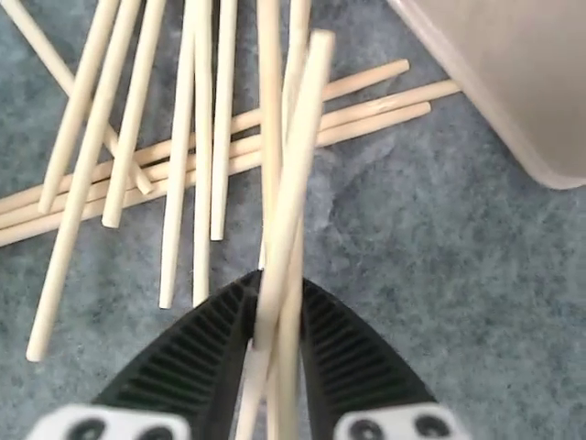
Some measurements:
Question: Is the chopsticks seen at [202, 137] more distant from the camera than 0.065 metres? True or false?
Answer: True.

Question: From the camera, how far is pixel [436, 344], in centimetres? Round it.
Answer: 17

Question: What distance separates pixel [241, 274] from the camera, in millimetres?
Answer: 161

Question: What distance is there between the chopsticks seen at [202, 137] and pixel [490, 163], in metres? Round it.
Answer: 0.11

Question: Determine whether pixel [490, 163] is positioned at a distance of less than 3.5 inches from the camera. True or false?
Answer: False.

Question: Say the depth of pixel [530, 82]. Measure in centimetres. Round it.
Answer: 16

